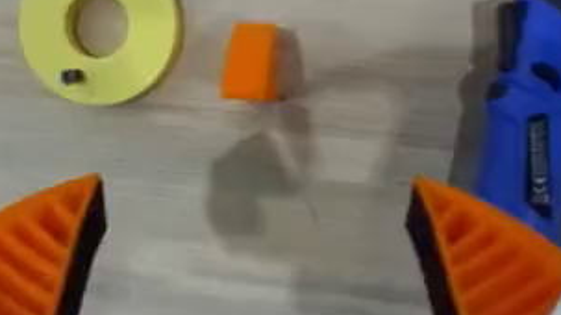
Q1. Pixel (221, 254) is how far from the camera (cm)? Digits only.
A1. 39

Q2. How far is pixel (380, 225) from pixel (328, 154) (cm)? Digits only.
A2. 5

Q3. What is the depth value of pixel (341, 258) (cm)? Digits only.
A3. 39

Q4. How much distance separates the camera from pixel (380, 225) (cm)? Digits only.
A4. 39

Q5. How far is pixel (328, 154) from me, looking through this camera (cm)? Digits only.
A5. 38

